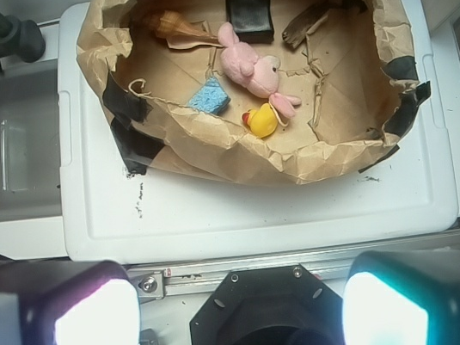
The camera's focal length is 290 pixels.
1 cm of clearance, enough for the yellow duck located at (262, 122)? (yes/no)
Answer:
No.
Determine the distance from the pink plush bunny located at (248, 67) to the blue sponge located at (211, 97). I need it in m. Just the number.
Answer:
0.05
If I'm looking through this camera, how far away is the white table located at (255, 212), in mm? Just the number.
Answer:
290
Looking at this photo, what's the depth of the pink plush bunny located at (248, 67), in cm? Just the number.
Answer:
27
